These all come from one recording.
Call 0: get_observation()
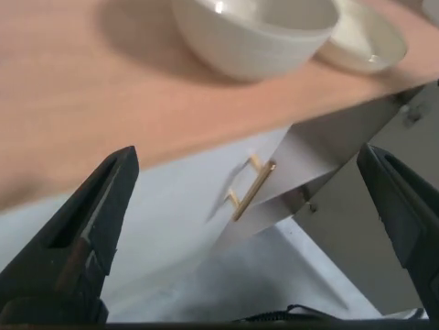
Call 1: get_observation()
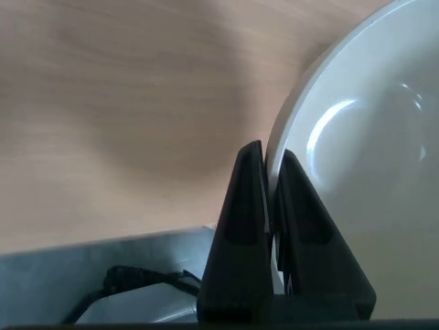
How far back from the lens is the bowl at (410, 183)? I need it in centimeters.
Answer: 16.3 cm
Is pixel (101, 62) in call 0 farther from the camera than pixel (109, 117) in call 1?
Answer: Yep
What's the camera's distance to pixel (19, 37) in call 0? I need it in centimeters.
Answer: 22.9 cm
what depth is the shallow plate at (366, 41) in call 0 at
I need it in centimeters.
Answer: 39.8 cm
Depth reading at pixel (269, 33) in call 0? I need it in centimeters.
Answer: 20.7 cm
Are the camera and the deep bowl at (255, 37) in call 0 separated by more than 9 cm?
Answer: Yep
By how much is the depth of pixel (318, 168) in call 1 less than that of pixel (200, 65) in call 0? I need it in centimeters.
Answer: 10.4 cm
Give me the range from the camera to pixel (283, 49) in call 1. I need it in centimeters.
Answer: 24.3 cm
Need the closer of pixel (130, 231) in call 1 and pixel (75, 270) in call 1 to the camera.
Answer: Pixel (130, 231) in call 1
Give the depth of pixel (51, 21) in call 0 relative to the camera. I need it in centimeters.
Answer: 25.1 cm
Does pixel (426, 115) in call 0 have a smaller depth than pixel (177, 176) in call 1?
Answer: Nope
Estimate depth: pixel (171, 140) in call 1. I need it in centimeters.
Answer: 17.8 cm
